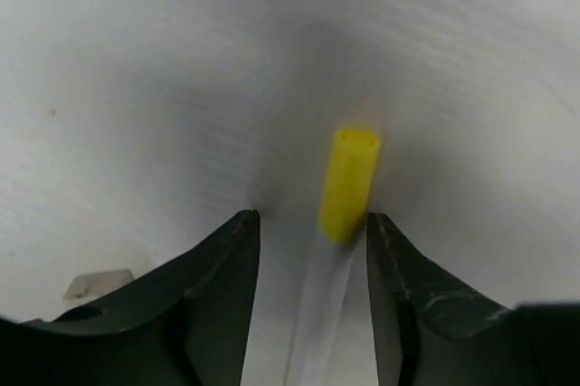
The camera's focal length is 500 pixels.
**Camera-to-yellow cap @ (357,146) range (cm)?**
13

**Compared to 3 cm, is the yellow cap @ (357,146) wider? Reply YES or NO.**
NO.

